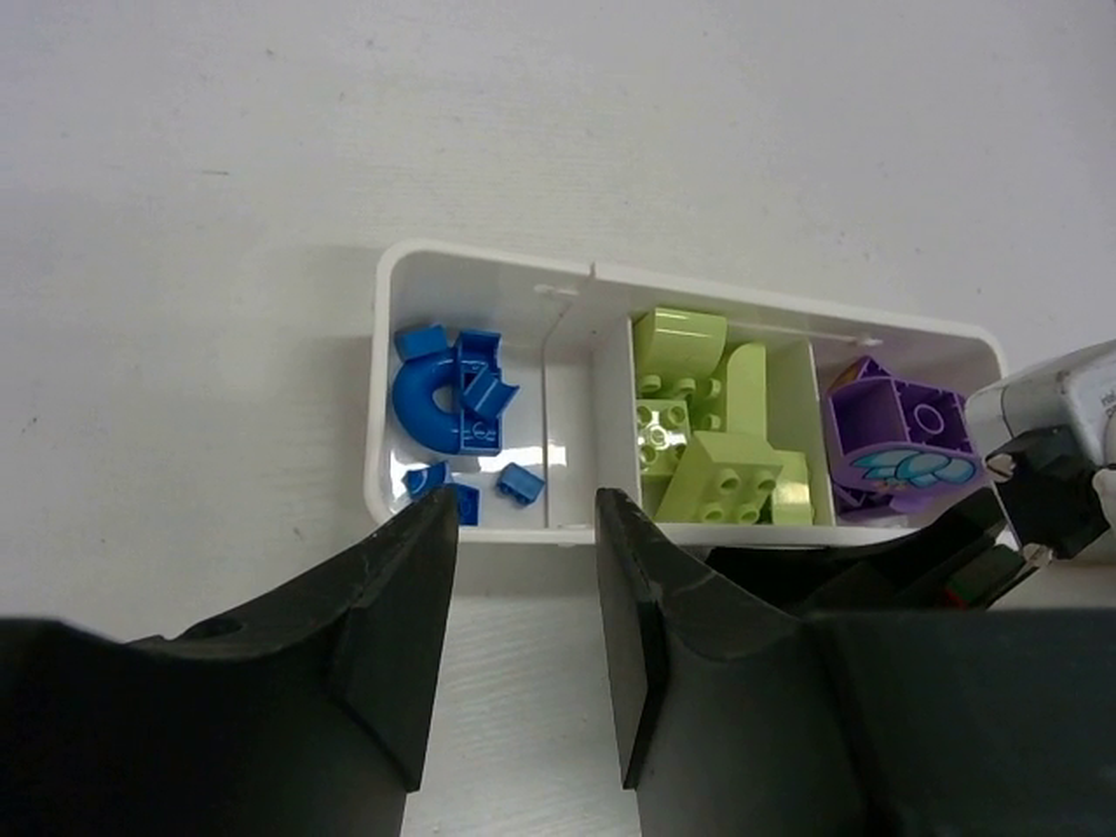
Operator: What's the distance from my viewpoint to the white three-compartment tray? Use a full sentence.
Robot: Looking through the camera, the white three-compartment tray is about 23.1 cm away.
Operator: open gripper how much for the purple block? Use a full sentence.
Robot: The span of the purple block from edge to edge is 6.4 cm.
